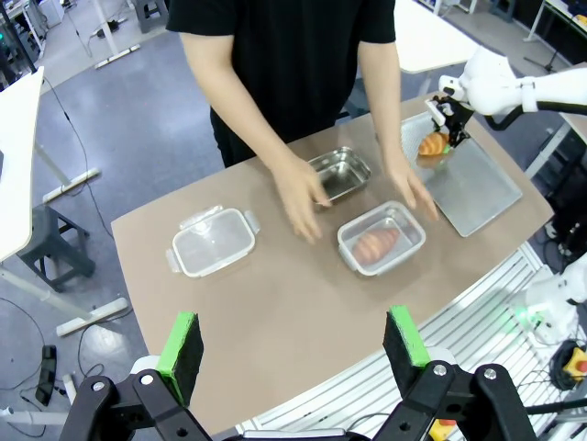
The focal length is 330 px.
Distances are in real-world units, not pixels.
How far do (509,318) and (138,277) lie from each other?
3.393 ft

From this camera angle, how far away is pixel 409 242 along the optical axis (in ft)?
2.573

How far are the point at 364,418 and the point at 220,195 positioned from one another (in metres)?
0.676

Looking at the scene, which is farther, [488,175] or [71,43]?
[71,43]

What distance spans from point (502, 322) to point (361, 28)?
0.892m

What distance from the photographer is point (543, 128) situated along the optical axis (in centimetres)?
231.6

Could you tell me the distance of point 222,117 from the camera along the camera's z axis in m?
0.697

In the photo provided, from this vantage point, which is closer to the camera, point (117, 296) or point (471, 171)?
point (471, 171)

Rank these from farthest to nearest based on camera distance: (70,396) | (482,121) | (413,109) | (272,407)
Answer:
(482,121) > (70,396) > (413,109) > (272,407)

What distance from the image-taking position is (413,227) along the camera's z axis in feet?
2.481

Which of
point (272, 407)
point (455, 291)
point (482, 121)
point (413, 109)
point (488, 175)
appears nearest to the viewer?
point (272, 407)

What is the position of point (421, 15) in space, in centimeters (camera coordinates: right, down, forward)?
(67.0, -109.7, 140.7)

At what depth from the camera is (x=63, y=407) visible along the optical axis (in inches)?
53.13

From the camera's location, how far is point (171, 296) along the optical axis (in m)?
0.723

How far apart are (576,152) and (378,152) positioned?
252.7 centimetres

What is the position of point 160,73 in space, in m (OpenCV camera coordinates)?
(-1.162, -1.327, 2.538)

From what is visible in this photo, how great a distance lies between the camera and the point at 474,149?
941mm

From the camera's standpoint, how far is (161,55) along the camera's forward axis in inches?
105.70

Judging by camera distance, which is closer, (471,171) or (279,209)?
(279,209)

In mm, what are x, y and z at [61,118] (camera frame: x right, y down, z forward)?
(-2029, -932, 2320)

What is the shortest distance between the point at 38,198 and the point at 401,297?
2.496 m

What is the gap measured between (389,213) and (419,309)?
0.242 metres

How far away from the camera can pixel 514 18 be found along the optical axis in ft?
11.178
